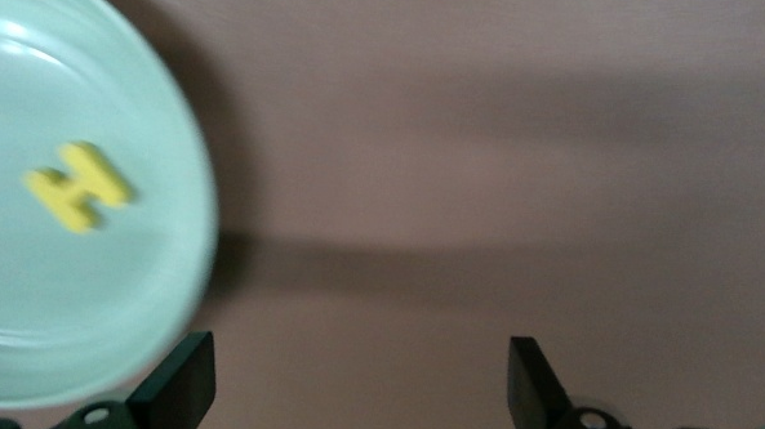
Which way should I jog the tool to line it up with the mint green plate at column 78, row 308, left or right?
The answer is left.

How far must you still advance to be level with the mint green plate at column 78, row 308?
The mint green plate at column 78, row 308: 2.6 inches.

